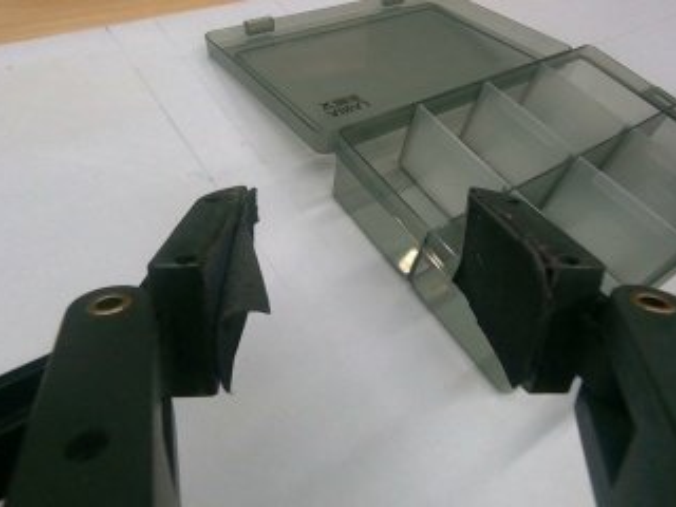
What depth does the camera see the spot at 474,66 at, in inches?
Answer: 13.0 inches.
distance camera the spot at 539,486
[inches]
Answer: 6.7 inches.
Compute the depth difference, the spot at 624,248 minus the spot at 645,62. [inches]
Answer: -6.3 inches.
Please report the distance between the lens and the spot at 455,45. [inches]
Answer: 13.5 inches.
